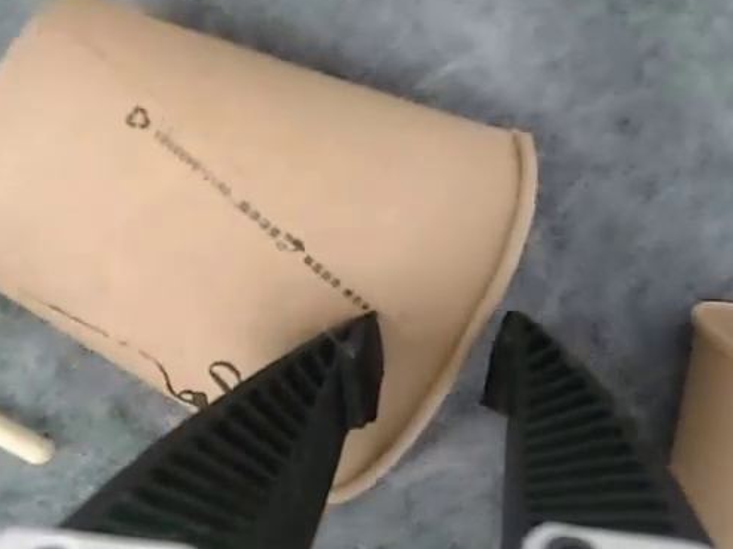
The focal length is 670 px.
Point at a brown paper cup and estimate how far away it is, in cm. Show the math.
Position in the image: (195, 201)
Edges: (139, 376), (311, 71)
Size in the image = √((311 − 139)² + (376 − 71)²) = 350 px
Physical size ≈ 6.7 cm
Distance = focal length × physical size ÷ size in the image = 670 × 6.7 ÷ 350 = 12.8 cm
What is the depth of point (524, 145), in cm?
13.1
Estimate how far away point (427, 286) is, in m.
0.130
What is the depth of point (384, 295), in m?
0.130
